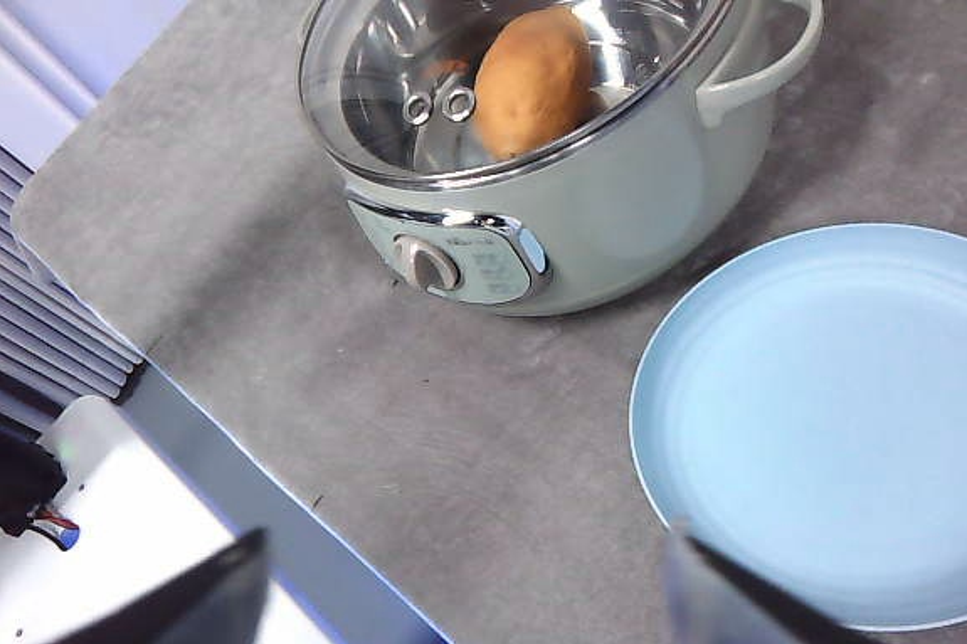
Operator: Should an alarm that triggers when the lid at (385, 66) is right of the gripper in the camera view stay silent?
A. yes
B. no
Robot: A
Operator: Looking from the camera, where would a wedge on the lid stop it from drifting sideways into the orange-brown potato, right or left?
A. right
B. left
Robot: A
